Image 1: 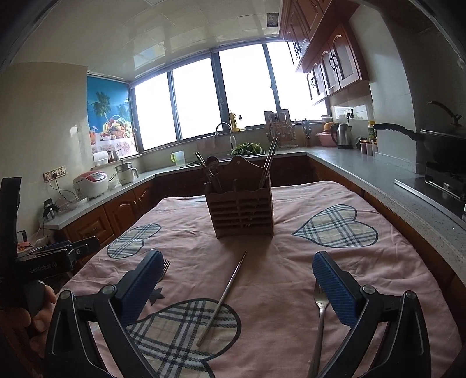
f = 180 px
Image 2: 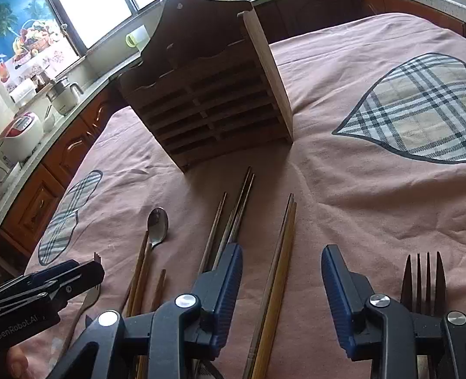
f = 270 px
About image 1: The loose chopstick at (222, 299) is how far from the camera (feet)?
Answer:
0.8 ft.
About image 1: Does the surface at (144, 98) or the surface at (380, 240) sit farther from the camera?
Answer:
The surface at (144, 98).
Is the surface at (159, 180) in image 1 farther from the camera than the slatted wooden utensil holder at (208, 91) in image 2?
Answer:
Yes.
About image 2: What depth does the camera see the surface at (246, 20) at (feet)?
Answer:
0.6 ft.
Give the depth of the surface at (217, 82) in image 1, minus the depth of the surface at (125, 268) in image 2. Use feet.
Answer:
5.4 ft.
